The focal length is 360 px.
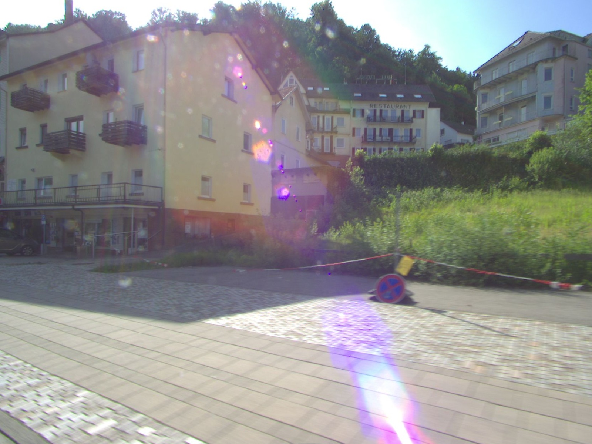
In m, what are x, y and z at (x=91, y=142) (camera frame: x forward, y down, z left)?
(24.09, -4.97, 13.24)

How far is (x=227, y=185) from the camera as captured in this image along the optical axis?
83.5ft

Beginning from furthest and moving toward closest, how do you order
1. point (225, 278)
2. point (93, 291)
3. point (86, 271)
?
point (86, 271), point (225, 278), point (93, 291)

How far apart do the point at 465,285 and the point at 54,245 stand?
87.7 ft

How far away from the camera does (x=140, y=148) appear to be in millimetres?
21808

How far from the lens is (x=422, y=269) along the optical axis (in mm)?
10838

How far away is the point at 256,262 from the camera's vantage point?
49.6ft

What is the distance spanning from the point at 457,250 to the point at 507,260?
1.24 m

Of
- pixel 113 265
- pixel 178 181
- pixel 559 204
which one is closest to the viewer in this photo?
pixel 113 265

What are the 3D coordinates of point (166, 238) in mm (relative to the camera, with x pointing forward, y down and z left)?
(20695, 905, 7293)

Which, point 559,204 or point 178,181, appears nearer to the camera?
point 178,181

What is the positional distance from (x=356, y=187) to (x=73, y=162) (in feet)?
70.1

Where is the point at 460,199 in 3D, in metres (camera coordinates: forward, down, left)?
(30.08, -1.77, -13.81)

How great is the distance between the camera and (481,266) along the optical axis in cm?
947

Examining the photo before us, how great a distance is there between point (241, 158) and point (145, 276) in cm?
1719

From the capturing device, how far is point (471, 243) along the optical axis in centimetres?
1032

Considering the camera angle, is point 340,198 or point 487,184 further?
point 487,184

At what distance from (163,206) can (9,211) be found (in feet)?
46.3

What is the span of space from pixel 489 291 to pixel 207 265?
10497mm

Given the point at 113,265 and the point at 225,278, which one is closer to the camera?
the point at 225,278

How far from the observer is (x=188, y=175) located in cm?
2225

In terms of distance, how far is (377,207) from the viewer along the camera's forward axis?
102 feet

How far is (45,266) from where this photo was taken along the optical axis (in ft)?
43.7
